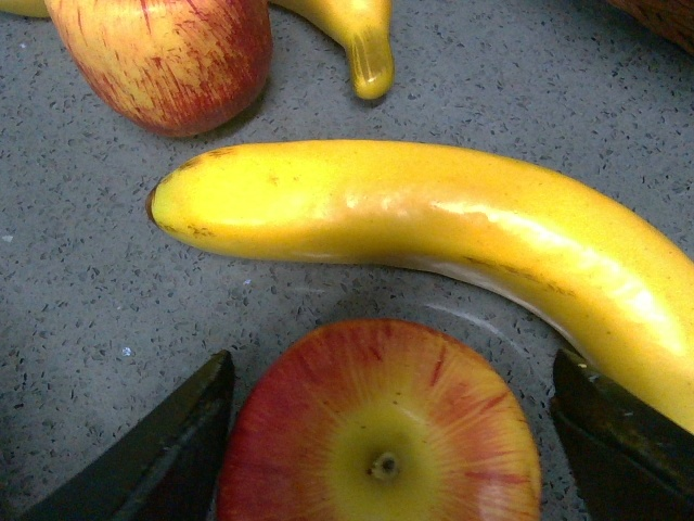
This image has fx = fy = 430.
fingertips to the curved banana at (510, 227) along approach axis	3 cm
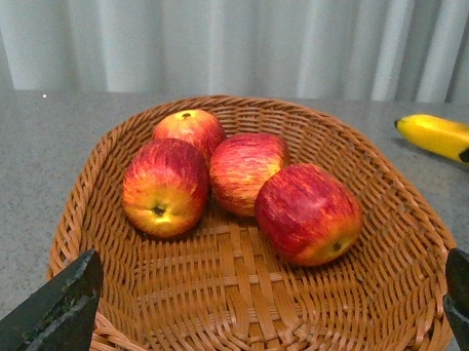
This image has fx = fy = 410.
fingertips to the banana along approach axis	33 cm
